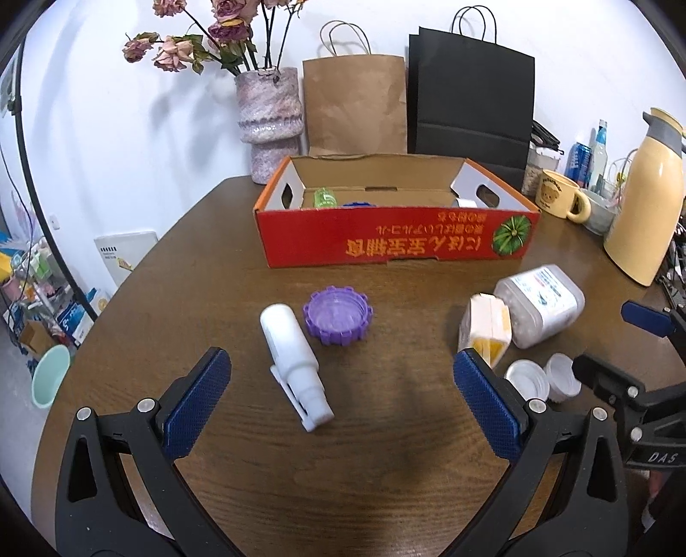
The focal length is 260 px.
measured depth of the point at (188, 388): 7.1cm
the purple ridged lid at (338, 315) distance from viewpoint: 20.6cm
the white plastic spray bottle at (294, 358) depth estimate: 16.5cm
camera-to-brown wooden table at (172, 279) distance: 27.5cm
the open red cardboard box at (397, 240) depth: 26.4cm
